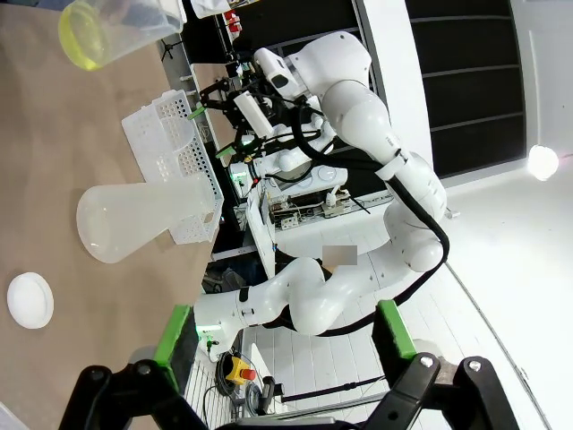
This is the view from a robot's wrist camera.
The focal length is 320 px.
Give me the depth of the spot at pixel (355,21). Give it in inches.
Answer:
I'd estimate 144.4in.
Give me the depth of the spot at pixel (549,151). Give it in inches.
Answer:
I'd estimate 85.3in.
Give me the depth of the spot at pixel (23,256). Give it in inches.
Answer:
I'd estimate 9.6in.
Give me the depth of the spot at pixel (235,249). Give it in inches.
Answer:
I'd estimate 85.3in.
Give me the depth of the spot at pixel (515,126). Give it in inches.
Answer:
I'd estimate 174.7in.
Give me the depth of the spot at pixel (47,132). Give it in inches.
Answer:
I'd estimate 12.1in.
